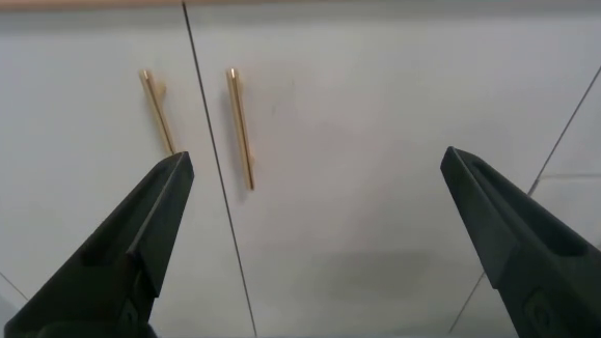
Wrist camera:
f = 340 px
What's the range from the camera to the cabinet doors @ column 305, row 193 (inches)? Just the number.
16.0
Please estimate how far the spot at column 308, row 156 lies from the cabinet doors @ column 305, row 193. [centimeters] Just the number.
5.8
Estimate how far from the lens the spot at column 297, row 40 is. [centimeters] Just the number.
28.1
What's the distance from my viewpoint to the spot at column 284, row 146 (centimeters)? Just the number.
35.7
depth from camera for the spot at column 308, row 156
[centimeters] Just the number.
36.7
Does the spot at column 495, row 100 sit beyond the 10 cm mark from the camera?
yes
